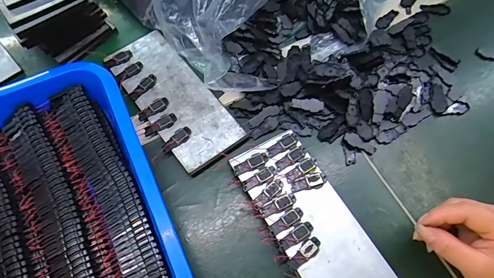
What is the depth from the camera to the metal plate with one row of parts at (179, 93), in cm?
38.4
